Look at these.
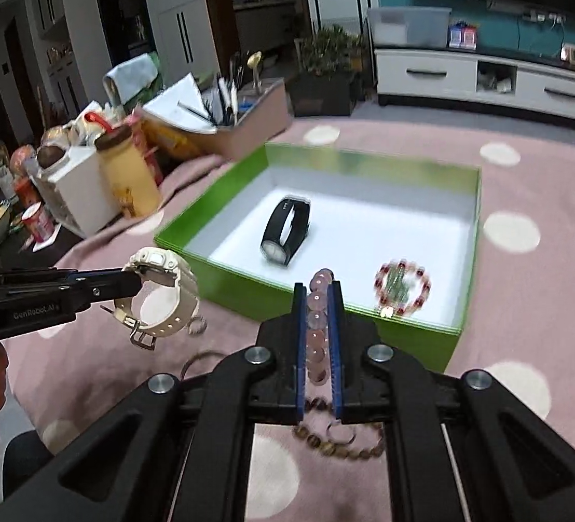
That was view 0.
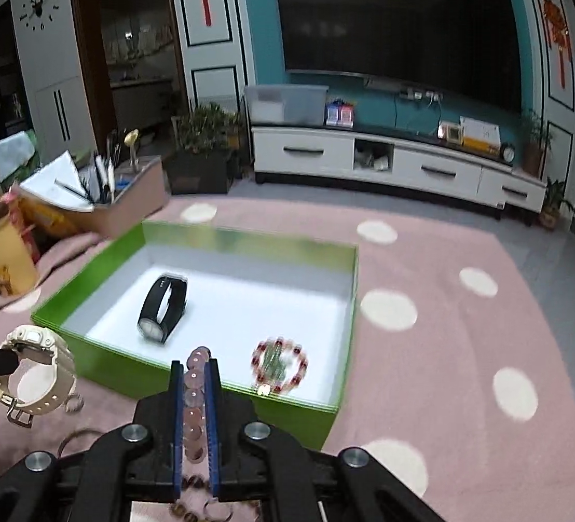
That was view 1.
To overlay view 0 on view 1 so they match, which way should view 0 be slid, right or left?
left
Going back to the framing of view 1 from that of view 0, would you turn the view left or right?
right
